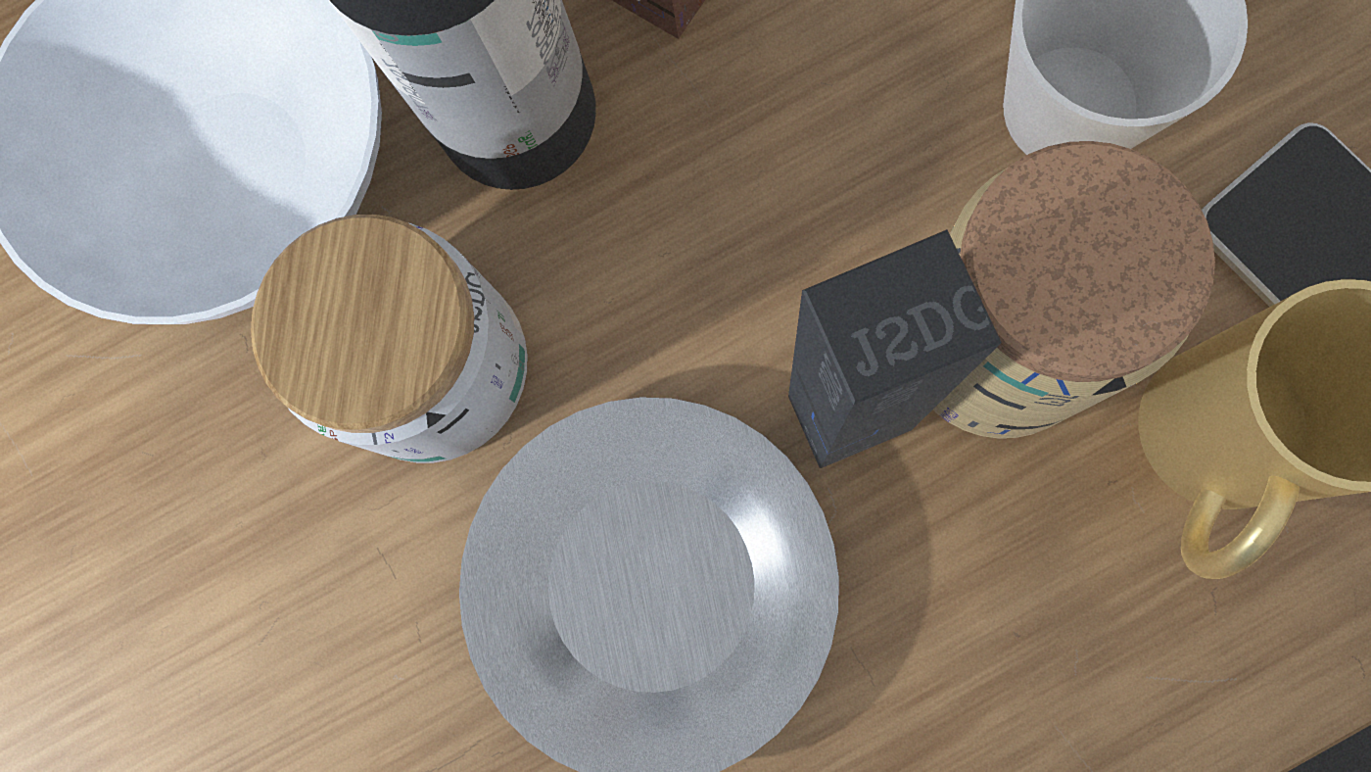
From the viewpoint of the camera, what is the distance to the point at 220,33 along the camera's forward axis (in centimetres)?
52.2

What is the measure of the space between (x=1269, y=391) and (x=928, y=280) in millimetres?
251

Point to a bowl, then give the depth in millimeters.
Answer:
[177,147], 524 millimeters

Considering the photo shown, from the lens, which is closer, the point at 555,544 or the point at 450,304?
the point at 450,304

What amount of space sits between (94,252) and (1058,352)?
418 mm

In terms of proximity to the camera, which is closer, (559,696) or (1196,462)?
(1196,462)

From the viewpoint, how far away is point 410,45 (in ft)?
1.222

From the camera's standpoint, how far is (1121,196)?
347 mm

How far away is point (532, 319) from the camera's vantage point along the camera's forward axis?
0.502 metres

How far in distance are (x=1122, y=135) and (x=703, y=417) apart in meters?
0.201

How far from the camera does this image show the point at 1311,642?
0.455m

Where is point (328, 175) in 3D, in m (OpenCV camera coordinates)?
(-0.167, -0.098, 0.514)

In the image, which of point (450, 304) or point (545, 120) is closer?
point (450, 304)

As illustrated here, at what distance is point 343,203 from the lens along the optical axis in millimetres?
498

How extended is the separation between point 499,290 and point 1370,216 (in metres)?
0.383

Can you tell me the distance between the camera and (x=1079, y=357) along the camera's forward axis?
340mm

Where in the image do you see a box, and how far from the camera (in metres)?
(885,347), 0.297 metres

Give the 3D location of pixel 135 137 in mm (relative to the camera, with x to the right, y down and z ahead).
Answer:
(-262, -118, 525)

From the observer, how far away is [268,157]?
52.0cm
